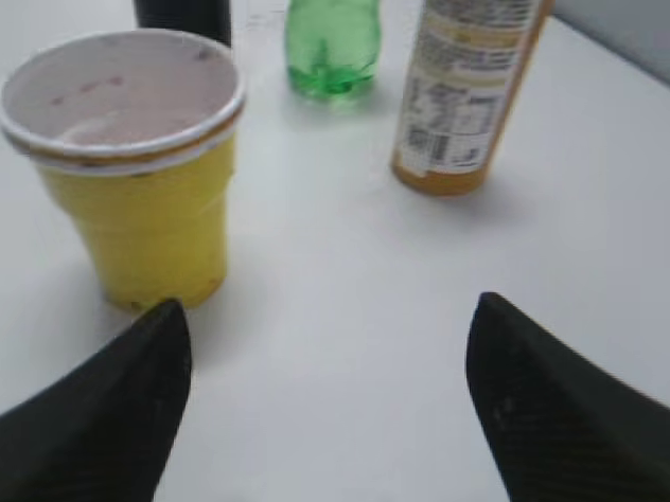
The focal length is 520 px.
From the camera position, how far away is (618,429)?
71 mm

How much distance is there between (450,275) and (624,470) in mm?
180

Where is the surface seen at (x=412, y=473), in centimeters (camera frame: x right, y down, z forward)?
(2.6, 7.4, 17.6)

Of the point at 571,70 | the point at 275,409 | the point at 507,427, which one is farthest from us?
the point at 571,70

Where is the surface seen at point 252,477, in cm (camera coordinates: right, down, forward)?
(-2.7, 7.5, 17.7)

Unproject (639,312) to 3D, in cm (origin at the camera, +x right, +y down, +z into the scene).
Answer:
(13.4, 2.7, 23.1)

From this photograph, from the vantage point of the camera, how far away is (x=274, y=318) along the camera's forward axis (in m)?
0.228

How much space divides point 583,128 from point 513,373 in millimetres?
296

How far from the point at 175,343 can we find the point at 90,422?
36mm

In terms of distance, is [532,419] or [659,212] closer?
[532,419]

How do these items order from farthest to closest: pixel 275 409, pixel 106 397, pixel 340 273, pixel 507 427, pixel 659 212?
pixel 659 212 > pixel 340 273 > pixel 275 409 > pixel 507 427 > pixel 106 397

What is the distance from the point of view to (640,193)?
29.3 centimetres

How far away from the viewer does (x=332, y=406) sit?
0.196m

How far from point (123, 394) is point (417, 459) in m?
0.122

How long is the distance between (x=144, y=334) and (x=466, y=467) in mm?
125

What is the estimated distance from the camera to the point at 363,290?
238 mm

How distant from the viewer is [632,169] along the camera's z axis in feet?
1.014

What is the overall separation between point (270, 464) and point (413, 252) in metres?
0.120

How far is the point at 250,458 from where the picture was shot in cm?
18.1

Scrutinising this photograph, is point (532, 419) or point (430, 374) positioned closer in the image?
point (532, 419)

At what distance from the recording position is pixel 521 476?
9.8 cm

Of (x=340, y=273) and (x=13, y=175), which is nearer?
(x=340, y=273)

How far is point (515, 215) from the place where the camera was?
27.7 centimetres
